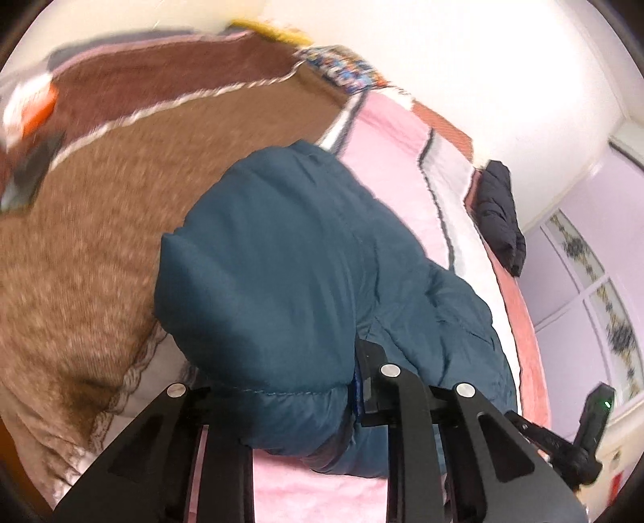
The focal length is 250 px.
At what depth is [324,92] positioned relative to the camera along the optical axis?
87.3 centimetres

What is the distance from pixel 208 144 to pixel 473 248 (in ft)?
2.62

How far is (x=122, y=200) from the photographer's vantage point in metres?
0.20

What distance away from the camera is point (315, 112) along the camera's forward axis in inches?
26.21

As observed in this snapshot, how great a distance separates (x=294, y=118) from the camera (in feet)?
1.78

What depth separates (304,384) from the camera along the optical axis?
7.3 cm

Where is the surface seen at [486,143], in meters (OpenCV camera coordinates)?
(1.106, -0.802, 1.246)

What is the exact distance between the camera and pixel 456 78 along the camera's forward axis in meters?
1.03

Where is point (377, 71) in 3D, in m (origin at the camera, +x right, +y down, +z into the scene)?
(0.298, -0.994, 0.988)

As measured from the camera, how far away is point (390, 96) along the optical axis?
1025 millimetres

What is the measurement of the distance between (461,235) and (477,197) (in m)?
0.58

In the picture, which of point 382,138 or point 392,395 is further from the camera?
point 382,138

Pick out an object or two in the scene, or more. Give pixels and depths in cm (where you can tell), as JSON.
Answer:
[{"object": "fuzzy brown blanket", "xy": [92, 225]}, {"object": "pink-and-white bedspread", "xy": [398, 149]}, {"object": "black garment", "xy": [499, 209], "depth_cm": 94.6}]

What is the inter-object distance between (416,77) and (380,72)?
0.706ft

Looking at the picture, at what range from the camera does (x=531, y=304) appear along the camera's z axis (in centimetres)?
131.8

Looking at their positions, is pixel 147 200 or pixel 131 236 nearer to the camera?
pixel 131 236

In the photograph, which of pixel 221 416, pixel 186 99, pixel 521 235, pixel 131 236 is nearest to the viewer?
pixel 221 416

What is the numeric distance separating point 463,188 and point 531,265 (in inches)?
41.98
